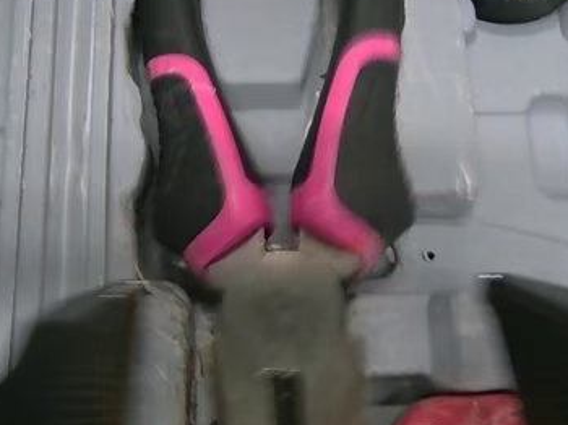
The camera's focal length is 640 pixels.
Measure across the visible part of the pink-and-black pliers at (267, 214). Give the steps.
Actual span ≈ 4.9 cm
Edge pixels: (153, 219), (410, 209)
Apparent span = √((410 - 153)² + (219 - 209)²) = 257 px
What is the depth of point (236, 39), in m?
0.139
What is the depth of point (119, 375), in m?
0.098
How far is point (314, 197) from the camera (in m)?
0.117
